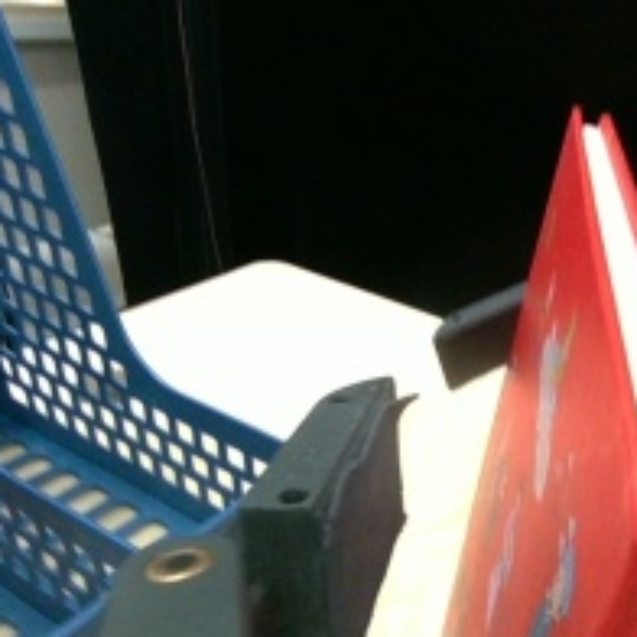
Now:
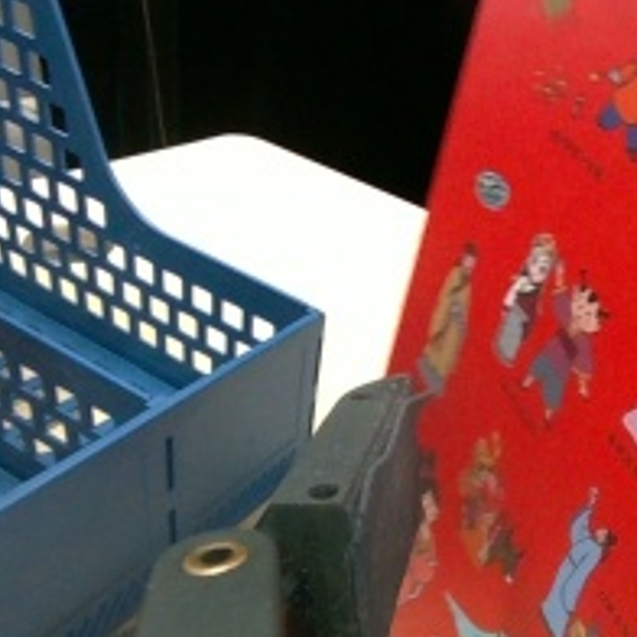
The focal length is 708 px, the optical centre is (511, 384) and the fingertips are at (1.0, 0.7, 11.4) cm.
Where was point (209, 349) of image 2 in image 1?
[220, 487]
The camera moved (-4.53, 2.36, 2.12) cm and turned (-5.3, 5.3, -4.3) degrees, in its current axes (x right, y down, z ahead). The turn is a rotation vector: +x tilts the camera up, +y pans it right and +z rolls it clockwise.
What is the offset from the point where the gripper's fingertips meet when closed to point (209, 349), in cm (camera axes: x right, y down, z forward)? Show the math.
In image 1: (220, 487)
Lens distortion: small
Without the rotation = (220, 487) rotated by (5.3, -5.3, 4.3) degrees = (138, 399)
Parallax in x = 138 - 209 = -71 px
Pixels from centre = 138 - 511 = -373 px
Depth = (focal length * move right - pixels from centre * move ahead) / parallax = (708 * (-4.53) - (-373) * 2.12) / (-71) = (-3207.24 - (-790.76)) / (-71) = -2416.48 / (-71) = 34.0 cm
Right of the camera = (x - centre x) * depth / focal length = (209 - 511) * 34.0 / 708 = -14.5 cm
Down from the camera = (y - centre y) * depth / focal length = (349 - 384) * 34.0 / 708 = -1.7 cm
From the fingertips = (right, down, depth) - fingertips = (-14.5, -1.7, 34.0) - (1.0, 0.7, 11.4) = (-15.5, -2.4, 22.6) cm
Between the fingers? no
